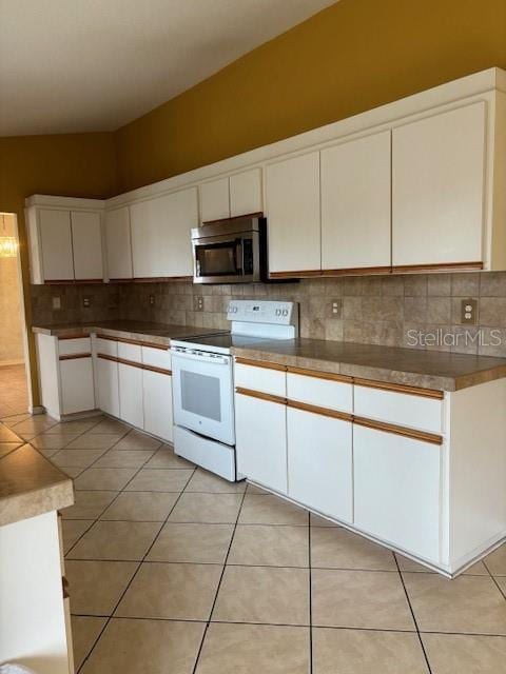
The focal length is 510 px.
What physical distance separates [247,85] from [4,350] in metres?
6.76

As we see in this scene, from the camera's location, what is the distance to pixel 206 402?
345 centimetres

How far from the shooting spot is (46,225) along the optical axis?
4.92m

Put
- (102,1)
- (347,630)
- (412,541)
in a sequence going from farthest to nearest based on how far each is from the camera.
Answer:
(102,1), (412,541), (347,630)

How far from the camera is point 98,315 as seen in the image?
5.65 metres

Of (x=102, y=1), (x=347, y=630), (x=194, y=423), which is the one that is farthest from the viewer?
(x=194, y=423)

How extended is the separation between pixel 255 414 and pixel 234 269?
103 cm

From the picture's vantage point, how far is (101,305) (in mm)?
5652

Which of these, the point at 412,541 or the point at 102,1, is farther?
the point at 102,1

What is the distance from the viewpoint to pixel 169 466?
3.66 m

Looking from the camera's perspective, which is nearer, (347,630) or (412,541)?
(347,630)

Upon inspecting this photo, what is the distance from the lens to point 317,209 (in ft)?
9.48

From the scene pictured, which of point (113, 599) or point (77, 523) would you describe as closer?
point (113, 599)

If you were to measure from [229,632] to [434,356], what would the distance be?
5.08 feet

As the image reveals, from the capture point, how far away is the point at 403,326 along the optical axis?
9.30 feet

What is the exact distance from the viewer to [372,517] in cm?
243

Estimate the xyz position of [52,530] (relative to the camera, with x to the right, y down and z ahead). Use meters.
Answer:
(-0.45, 0.44, 1.16)

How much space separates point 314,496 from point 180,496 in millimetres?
889

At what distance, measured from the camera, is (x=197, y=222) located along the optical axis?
3.88 m

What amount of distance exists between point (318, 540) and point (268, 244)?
1.78 m

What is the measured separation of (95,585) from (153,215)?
9.97ft

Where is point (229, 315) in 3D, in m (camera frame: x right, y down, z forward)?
(-0.18, -0.17, 3.99)

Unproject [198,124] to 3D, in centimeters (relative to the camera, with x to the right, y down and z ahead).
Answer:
(-46, -179, 432)
